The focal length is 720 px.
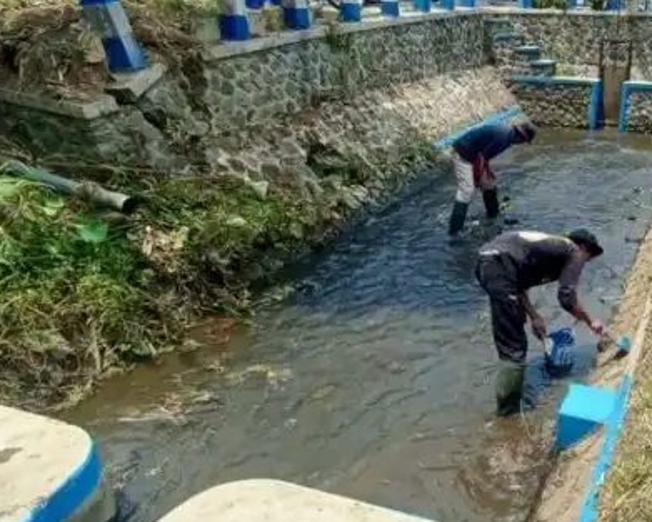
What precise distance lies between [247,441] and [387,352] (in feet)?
5.10

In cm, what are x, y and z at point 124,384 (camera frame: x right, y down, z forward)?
(-144, 88, 515)

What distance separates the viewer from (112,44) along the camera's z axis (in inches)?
256

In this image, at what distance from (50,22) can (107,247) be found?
233 cm

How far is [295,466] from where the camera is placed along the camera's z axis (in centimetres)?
439

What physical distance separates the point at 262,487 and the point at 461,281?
4396 millimetres

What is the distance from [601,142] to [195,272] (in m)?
10.6

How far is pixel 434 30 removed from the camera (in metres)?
13.8

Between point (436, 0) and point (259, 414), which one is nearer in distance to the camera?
point (259, 414)

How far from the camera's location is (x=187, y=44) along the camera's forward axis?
734 cm

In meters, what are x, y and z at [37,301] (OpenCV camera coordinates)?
(-2.03, 0.28, 5.12)

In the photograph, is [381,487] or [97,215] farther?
[97,215]

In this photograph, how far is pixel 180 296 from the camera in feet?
19.7

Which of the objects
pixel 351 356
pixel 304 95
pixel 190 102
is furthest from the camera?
pixel 304 95

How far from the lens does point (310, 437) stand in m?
4.67

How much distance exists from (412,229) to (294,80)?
7.97 ft

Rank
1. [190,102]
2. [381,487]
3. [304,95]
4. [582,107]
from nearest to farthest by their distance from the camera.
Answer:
[381,487], [190,102], [304,95], [582,107]

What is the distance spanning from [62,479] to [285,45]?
22.3 feet

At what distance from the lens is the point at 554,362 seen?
526cm

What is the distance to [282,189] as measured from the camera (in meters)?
7.90

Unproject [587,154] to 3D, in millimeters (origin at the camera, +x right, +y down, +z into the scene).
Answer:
(4820, -1964, 13123)

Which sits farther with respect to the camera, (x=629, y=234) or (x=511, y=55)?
(x=511, y=55)

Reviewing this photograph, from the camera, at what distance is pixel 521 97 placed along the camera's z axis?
1593cm
